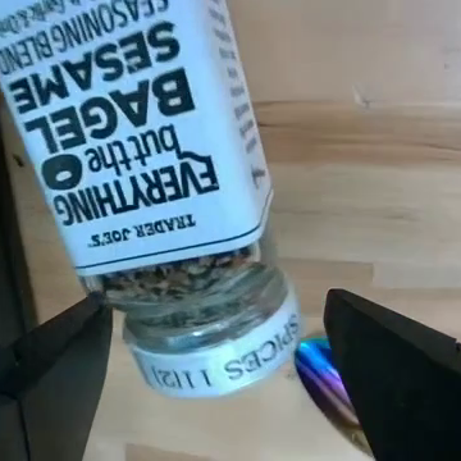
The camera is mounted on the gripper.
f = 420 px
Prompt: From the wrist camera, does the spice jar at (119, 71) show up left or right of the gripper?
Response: Left!

